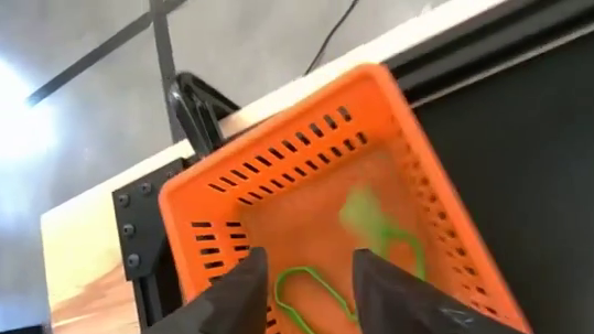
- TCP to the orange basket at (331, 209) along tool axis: 3 inches
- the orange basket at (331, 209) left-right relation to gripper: right
